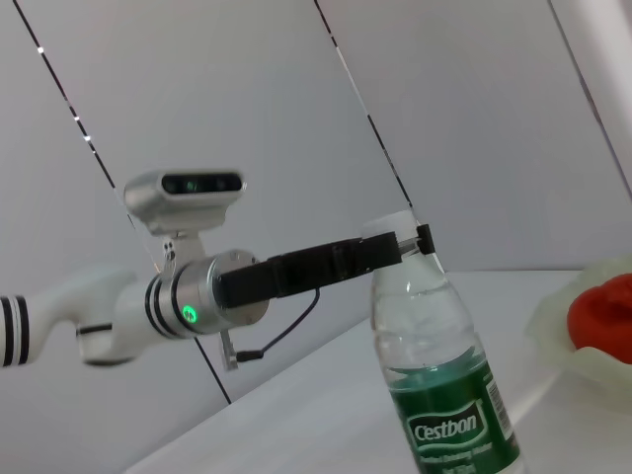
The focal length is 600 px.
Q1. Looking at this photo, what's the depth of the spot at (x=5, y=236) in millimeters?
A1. 792

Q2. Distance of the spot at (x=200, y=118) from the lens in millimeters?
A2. 867

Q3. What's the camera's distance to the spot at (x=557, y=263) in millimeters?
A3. 757

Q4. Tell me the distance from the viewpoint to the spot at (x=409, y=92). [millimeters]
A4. 836

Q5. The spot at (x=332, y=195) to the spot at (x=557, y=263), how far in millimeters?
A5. 345

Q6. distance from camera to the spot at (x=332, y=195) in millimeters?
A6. 932

